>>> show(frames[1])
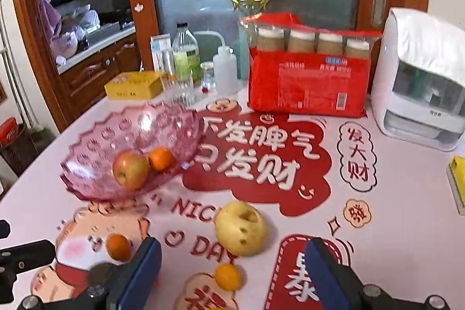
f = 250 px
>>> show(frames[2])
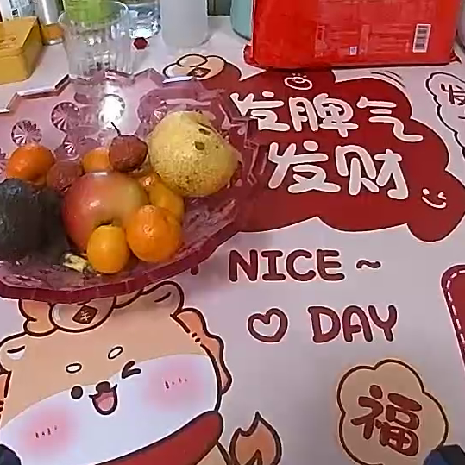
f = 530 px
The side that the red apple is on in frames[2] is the left.
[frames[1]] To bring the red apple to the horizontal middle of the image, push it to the right.
